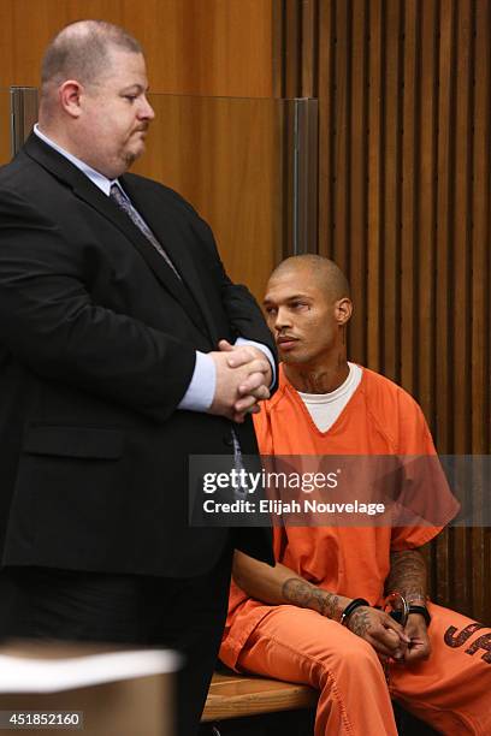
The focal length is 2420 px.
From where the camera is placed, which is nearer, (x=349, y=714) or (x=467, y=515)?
(x=349, y=714)

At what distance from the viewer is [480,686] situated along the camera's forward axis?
5641 millimetres

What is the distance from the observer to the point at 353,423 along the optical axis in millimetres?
6105

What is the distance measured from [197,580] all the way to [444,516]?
2208 millimetres

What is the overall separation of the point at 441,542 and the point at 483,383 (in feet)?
1.72

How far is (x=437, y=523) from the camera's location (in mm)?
6109

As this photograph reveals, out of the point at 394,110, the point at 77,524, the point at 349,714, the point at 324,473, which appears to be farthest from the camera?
the point at 394,110

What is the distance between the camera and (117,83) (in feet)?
12.7

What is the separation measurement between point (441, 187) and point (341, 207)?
0.32 metres

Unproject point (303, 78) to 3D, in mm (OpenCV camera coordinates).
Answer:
(180, -892, 7469)

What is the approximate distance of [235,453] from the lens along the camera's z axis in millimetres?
4031

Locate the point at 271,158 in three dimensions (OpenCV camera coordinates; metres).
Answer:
(0.07, -0.58, 6.70)

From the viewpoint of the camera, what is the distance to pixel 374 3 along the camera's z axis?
7.48 meters

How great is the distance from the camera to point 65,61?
12.7 feet

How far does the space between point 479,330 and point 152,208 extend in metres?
3.59

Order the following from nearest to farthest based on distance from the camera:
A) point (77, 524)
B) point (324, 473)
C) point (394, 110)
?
point (77, 524), point (324, 473), point (394, 110)

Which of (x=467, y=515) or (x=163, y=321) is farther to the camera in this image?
(x=467, y=515)

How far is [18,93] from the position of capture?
6.22 metres

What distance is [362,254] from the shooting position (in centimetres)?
763

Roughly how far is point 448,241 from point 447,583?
1.08 m

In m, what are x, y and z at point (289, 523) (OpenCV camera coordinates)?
(0.11, 0.37, 5.83)

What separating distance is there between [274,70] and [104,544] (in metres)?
3.94

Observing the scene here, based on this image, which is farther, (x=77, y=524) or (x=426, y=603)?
(x=426, y=603)
